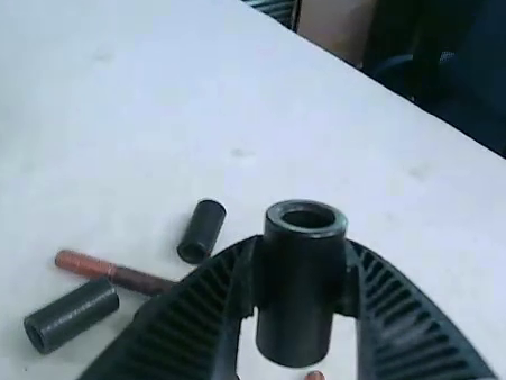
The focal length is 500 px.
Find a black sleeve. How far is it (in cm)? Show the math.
Position in the image: (300, 301)
Opposite edges: (297, 367), (304, 200)
Span in pixels = √((304 - 297)² + (367 - 200)²) = 167 px
Physical span ≈ 4.2 cm
Distance from the camera = focal length × physical span / span in pixels = 500 × 4.2 / 167 = 12.6 cm
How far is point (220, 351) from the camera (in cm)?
9.3
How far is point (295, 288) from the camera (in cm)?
11.9
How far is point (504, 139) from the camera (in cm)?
51.1
